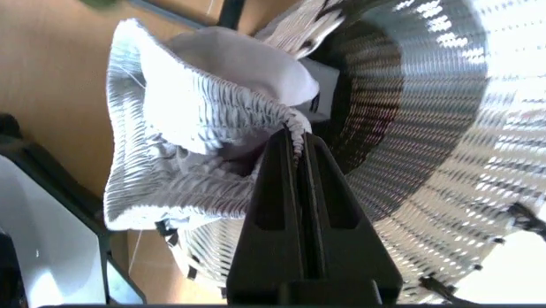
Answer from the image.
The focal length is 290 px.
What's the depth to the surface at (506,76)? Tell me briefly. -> The surface at (506,76) sits 42.1 centimeters from the camera.
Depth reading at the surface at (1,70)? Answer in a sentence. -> Relative to the camera, the surface at (1,70) sits at a depth of 47.7 centimeters.
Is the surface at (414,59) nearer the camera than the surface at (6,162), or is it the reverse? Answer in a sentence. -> Weighing the surface at (414,59) against the surface at (6,162) for camera distance, the nearer is the surface at (6,162).
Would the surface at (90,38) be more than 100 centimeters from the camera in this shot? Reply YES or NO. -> NO
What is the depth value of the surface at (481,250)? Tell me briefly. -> The surface at (481,250) is at a depth of 31.7 centimeters.
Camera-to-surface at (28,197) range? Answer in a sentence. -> Seen from the camera, the surface at (28,197) lies at a depth of 33.9 centimeters.
